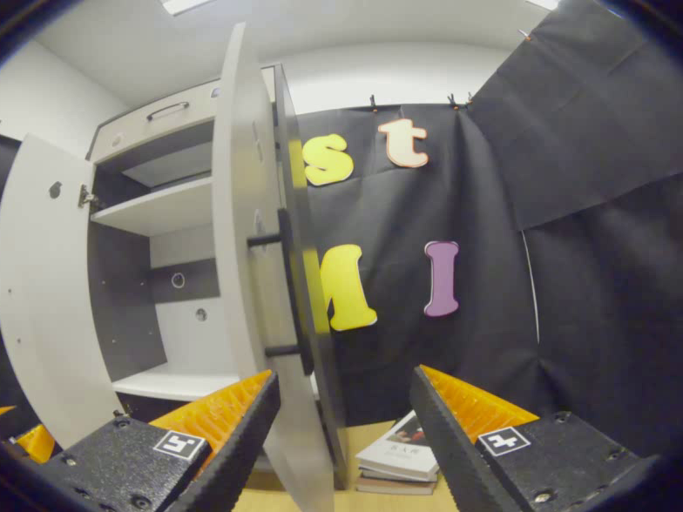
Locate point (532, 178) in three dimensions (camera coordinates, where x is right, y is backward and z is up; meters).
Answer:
(0.651, -0.757, 0.302)

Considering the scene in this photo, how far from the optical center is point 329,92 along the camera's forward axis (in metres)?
1.141

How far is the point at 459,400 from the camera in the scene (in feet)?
0.327

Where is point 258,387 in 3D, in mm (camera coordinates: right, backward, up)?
(-42, -124, -76)

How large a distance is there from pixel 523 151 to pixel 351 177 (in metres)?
0.645

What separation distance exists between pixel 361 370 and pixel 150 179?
95.7 centimetres

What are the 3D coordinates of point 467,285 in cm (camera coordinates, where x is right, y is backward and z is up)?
(43.8, -89.7, -11.3)

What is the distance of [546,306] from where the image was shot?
0.768 m

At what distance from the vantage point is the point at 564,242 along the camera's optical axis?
0.669 m

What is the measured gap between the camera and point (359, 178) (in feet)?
3.181

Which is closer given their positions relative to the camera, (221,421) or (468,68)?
(221,421)

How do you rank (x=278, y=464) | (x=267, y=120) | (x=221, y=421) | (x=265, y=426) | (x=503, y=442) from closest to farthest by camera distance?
(x=503, y=442), (x=221, y=421), (x=265, y=426), (x=278, y=464), (x=267, y=120)

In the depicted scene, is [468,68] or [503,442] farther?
[468,68]

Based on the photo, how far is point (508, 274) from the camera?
859mm

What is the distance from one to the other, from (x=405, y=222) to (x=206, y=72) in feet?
6.256

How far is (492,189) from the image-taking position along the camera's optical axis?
0.902m

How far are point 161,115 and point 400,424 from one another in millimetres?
1031

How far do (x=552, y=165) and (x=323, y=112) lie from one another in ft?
3.054

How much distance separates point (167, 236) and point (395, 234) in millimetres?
709

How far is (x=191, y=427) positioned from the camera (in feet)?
0.251

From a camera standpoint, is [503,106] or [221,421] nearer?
[221,421]

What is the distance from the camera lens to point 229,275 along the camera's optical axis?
175 millimetres

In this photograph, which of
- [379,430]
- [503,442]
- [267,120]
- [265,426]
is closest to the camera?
[503,442]
